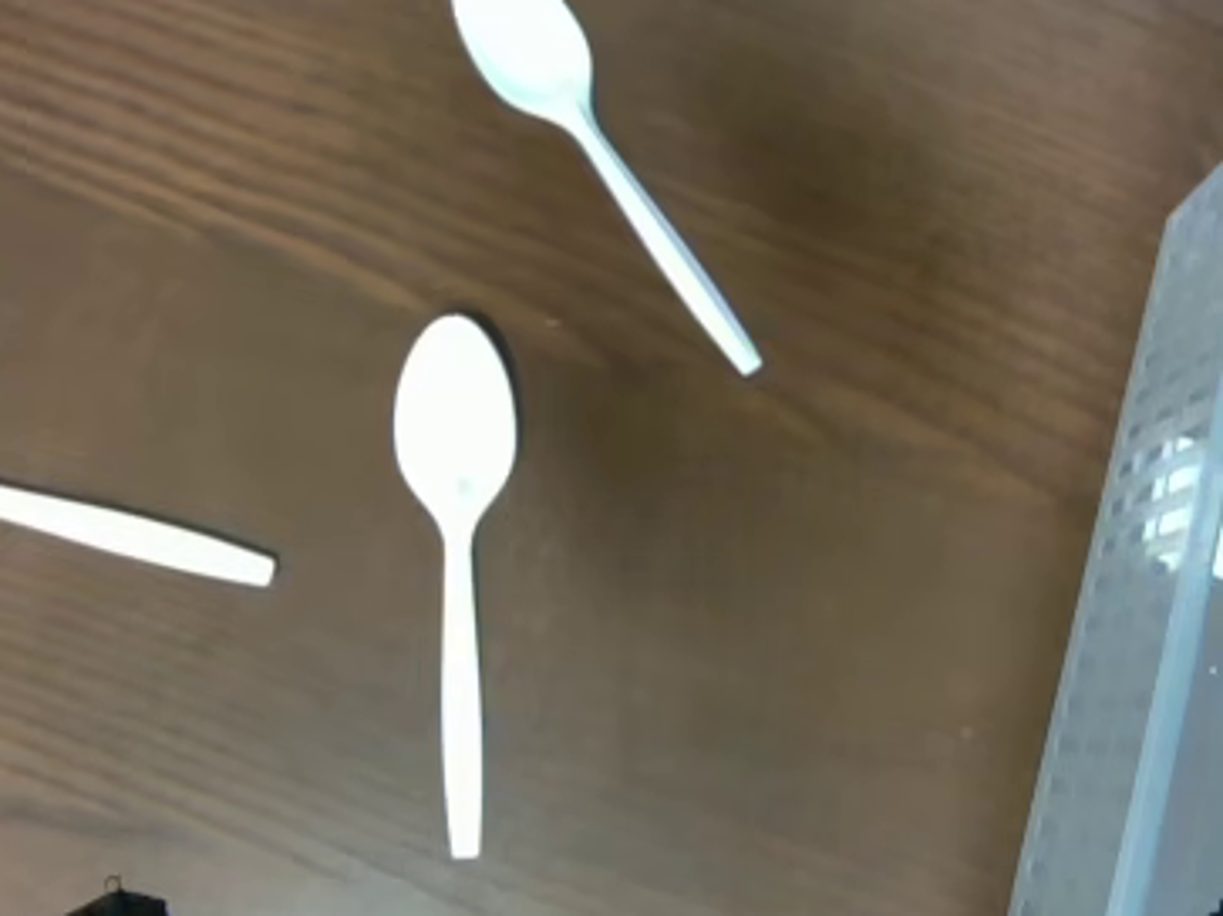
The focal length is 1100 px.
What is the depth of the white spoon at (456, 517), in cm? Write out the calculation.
Actual span ≈ 17.1 cm
Edge pixels: (456, 318), (456, 857)
Span in the image = 857 - 318 = 539 px
Depth = focal length × actual span / span in the image = 1100 × 17.1 / 539 = 34.9 cm
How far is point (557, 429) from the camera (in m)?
0.360
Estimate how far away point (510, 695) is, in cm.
34.7
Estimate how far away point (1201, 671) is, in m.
0.373
